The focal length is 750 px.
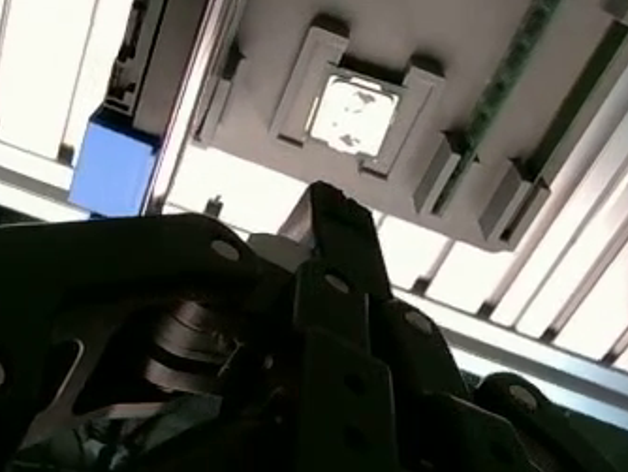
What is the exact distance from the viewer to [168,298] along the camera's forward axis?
105mm

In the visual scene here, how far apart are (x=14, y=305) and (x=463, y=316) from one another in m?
0.357

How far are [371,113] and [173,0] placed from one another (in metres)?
0.167

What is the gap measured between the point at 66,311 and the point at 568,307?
0.371 meters

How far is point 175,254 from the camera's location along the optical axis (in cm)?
10.9

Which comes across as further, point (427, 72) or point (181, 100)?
point (427, 72)

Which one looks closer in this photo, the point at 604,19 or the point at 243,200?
the point at 604,19

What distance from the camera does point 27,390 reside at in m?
0.073

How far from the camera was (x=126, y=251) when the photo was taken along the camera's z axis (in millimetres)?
104

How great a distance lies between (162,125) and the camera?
20.2 cm

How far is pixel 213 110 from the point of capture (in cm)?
32.3

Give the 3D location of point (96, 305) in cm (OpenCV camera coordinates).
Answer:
(-2.8, 0.9, 9.4)

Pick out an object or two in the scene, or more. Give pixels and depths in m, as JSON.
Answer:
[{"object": "disk", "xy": [160, 21], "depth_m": 0.190}]

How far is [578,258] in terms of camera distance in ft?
1.312

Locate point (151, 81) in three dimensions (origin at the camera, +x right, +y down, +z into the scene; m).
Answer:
(-0.043, -0.041, 0.197)

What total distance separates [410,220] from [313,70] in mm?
94

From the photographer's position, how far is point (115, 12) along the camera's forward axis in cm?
34.2

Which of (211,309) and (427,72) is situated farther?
(427,72)
